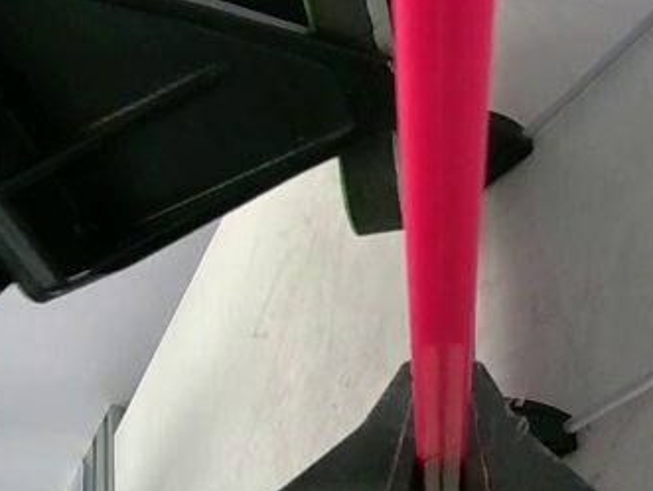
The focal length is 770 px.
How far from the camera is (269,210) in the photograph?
0.666 metres

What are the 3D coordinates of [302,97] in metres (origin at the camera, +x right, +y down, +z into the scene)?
(-0.004, -0.028, 0.151)

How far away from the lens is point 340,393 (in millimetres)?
412

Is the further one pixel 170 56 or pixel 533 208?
pixel 533 208

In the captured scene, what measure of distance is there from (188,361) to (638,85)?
50.7 centimetres

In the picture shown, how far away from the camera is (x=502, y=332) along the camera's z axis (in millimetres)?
307

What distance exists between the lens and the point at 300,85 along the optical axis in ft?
0.492

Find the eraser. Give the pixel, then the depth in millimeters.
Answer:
(360,24), 149 millimeters

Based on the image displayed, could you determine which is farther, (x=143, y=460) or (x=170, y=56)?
(x=143, y=460)

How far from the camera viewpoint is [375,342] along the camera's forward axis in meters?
0.398

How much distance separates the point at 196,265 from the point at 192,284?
0.181 ft

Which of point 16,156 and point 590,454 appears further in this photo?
point 590,454

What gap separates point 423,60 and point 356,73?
8.9cm

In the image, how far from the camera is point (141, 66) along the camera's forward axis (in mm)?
151

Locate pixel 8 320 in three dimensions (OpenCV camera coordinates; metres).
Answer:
(-0.319, 0.078, 0.837)

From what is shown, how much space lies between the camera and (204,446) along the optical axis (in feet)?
1.883

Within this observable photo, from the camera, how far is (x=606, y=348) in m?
0.251
